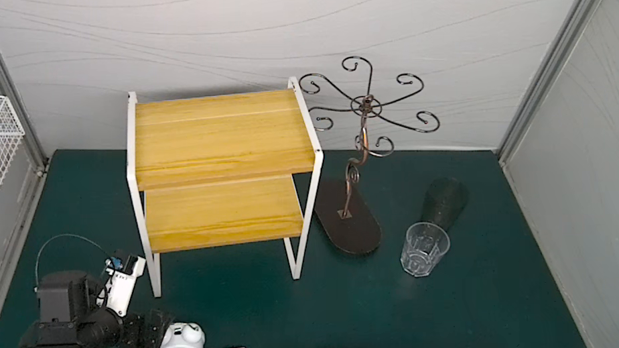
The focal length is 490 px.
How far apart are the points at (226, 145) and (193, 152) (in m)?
0.055
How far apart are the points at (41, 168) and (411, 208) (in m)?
0.901
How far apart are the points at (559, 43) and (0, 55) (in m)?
1.171
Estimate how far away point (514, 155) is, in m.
1.249
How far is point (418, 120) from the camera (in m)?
0.849
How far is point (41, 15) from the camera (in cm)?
97.5
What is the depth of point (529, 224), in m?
1.162
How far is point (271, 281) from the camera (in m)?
1.010
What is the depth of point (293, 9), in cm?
96.1
